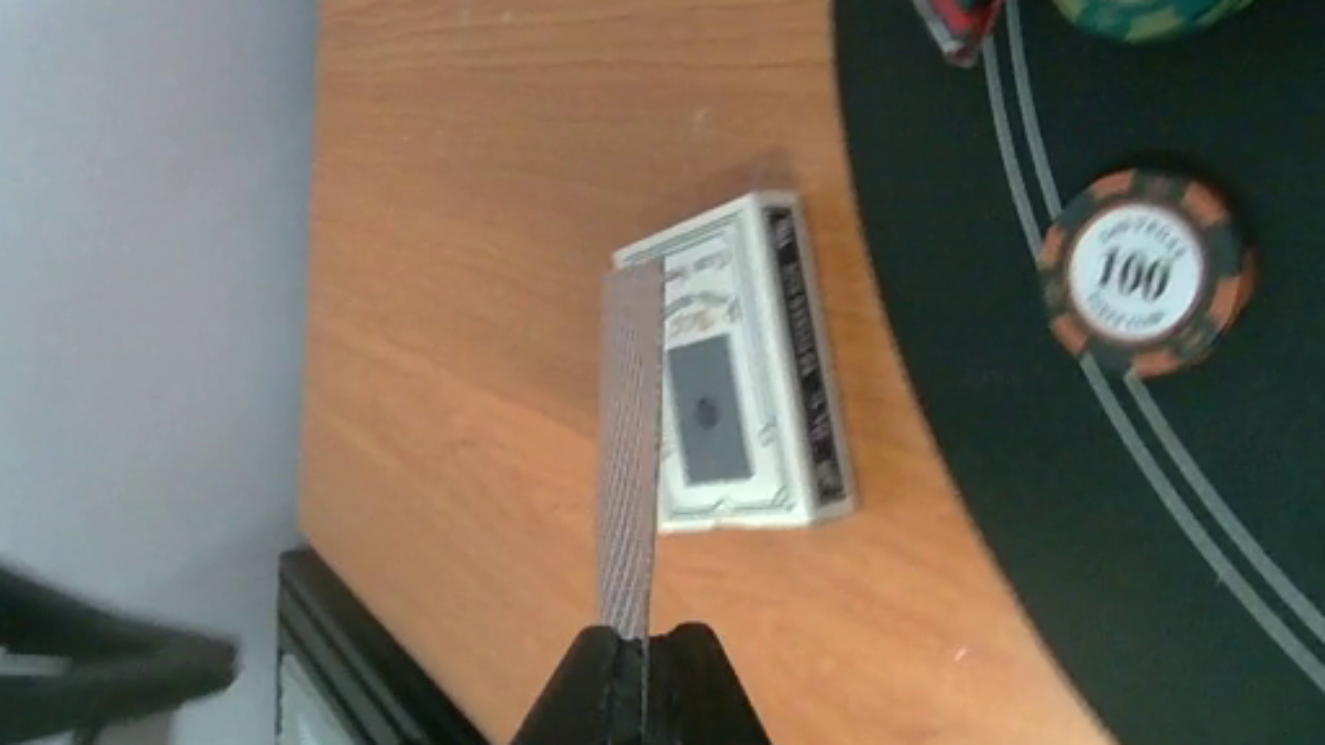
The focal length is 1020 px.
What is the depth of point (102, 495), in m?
0.603
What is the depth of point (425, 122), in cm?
46.5
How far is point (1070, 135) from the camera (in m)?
0.215
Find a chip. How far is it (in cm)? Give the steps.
Location: (1145, 259)
Edges: (1074, 350), (1215, 192)
Size in pixels = sqrt((1215 - 1074)**2 + (350 - 192)**2) = 212 px
True size ~ 4.1 cm
Distance = focal length * true size / size in pixels = 1020 * 4.1 / 212 = 19.7 cm
